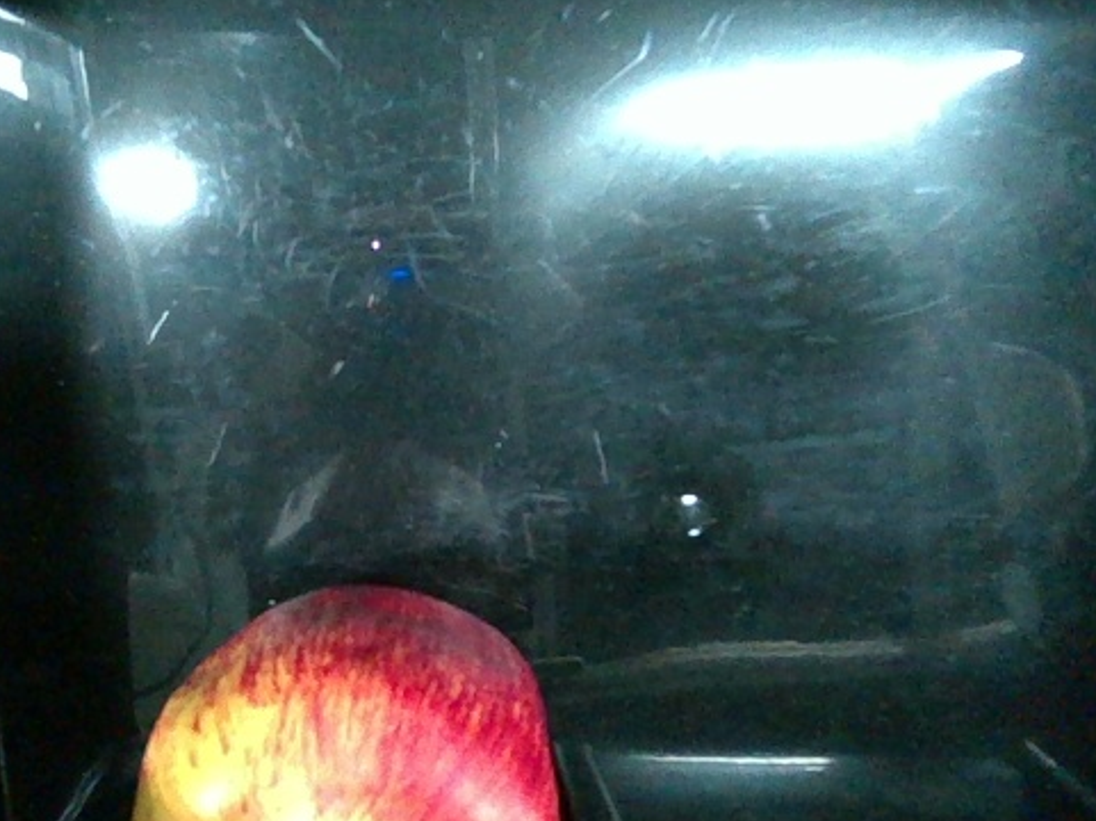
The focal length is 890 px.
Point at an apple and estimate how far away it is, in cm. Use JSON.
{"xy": [347, 815], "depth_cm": 11.8}
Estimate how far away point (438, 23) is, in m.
0.16
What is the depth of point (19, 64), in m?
0.16
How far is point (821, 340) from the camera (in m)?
0.17
